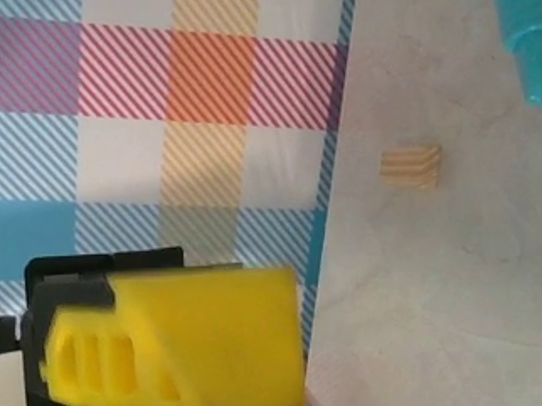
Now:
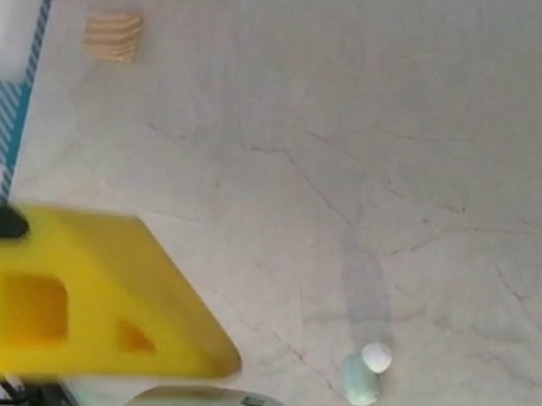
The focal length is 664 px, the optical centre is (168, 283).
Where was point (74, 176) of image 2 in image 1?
[383, 298]
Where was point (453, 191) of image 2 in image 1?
out of view
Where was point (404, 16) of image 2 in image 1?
out of view
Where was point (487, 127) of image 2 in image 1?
out of view
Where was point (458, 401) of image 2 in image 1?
out of view
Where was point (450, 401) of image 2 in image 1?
out of view
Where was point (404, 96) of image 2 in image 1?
out of view
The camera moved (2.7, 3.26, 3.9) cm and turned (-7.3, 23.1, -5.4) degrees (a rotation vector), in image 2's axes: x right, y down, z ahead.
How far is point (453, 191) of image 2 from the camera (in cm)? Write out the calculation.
Match in image 1: out of view, so can't triangulate
Depth by eye: about 25.3 cm
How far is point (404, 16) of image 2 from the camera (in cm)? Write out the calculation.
Match in image 1: out of view, so can't triangulate
Depth by eye: about 27.6 cm
